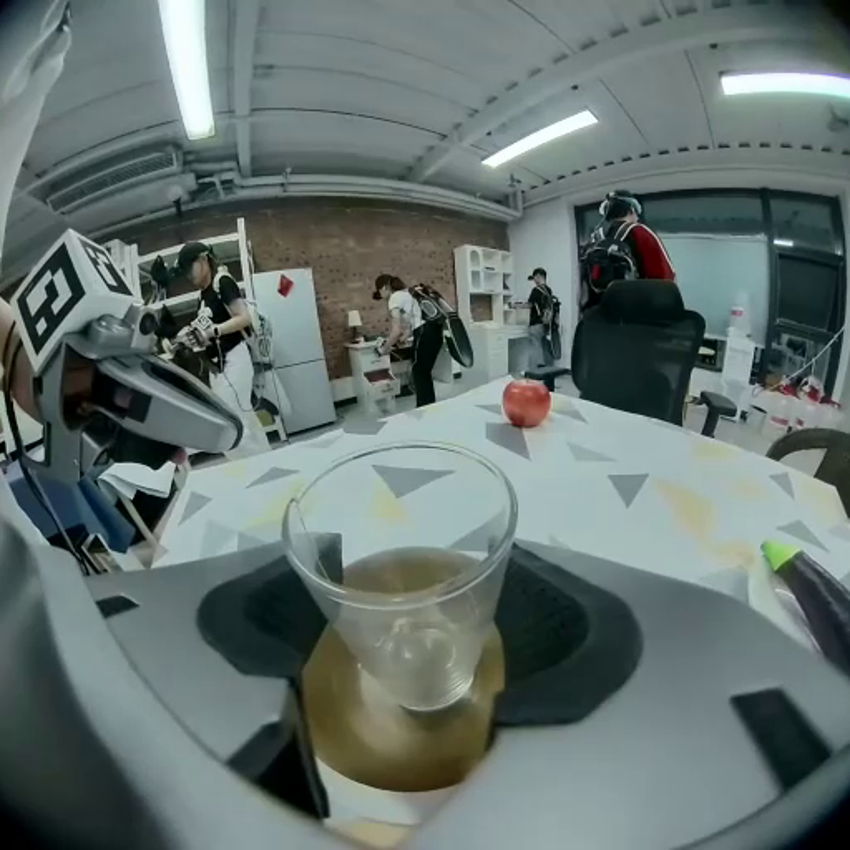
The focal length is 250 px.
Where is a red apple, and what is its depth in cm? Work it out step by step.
Location: (528, 399)
Edge pixels: (503, 404), (550, 404)
Apparent size = 550 - 503 = 47 px
Real size ≈ 7.3 cm
Distance = focal length * real size / apparent size = 250 * 7.3 / 47 = 38.8 cm
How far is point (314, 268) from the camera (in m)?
2.568
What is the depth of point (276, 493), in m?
0.286
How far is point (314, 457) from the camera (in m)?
0.367
